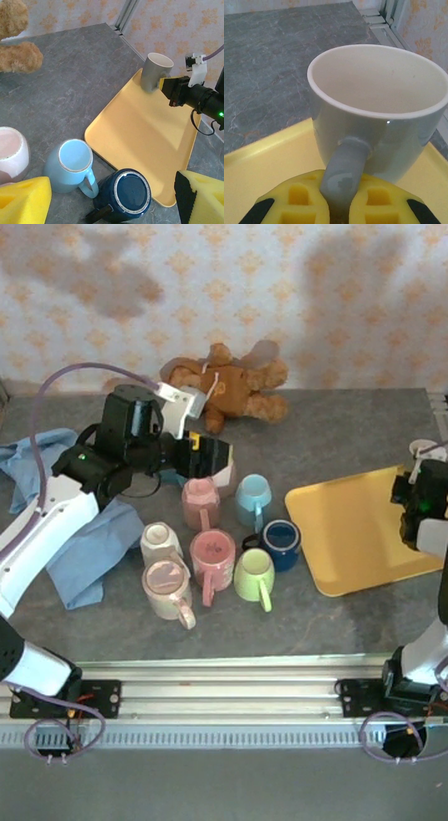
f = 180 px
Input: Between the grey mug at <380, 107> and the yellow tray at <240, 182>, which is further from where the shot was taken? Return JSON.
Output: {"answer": "yellow tray"}
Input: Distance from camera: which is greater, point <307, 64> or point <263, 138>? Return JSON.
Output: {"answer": "point <307, 64>"}
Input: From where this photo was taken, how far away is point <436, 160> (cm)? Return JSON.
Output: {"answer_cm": 17.9}
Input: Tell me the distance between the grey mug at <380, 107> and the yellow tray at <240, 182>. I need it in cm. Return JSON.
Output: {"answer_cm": 14.3}
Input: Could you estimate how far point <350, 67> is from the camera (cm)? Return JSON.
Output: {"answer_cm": 13.2}
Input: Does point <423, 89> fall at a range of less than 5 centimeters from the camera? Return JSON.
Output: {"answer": false}
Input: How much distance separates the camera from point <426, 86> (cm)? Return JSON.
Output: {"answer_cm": 11.3}
